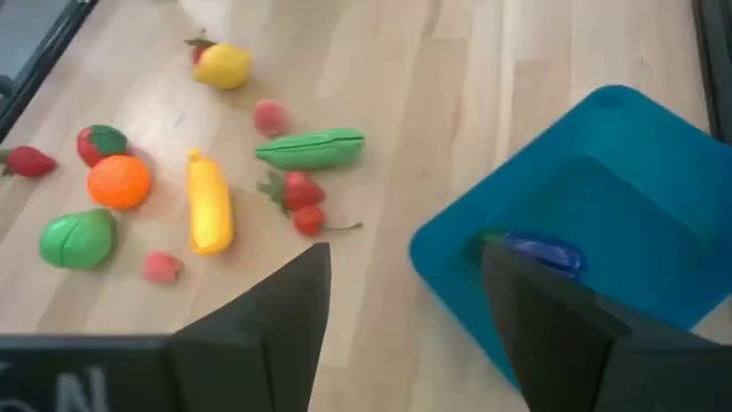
Can you tell me whether point (618, 316) or point (613, 65) is closer to the camera? Answer: point (618, 316)
Find the depth of point (79, 284). In centimetres, please. Answer: 33.5 centimetres
Find the depth of point (304, 232). In centimetres, please. Answer: 30.4 centimetres
What's the front-to-back distance from point (562, 364) to point (133, 136), relative to the camera? In centimetres, please. Answer: 33.1 centimetres
what depth is point (294, 218) at
In centimetres, please. Answer: 30.7 centimetres
Taking depth into account, what's the distance between point (613, 65) and point (294, 218)? In centimetres, please. Answer: 31.1 centimetres
